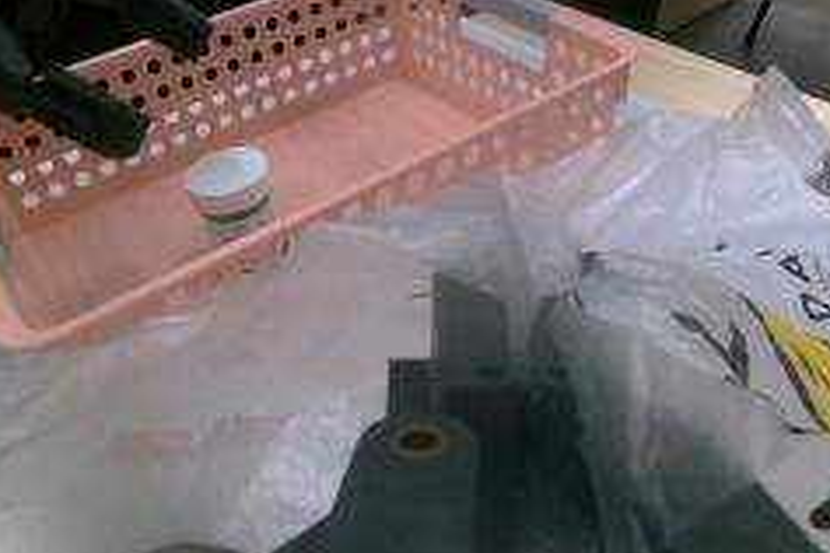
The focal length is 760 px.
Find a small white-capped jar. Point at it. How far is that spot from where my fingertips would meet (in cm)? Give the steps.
Where the fingertips would meet: pixel (486, 316), depth ≈ 11.2 cm
Small white-capped jar: pixel (229, 180), depth ≈ 35.1 cm
Ahead = object depth - fingertip depth = 35.1 - 11.2 = 23.9 cm
Right of the fingertips ≈ -9.9 cm
Down from the fingertips ≈ -4.9 cm
Distance = √(ahead² + right² + down²) = √(23.9² + (-9.9)² + (-4.9)²) = 26.3 cm
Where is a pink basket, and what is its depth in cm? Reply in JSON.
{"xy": [386, 96], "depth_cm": 50.9}
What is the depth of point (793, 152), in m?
0.306
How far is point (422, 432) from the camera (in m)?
0.072
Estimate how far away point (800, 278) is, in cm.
28.6
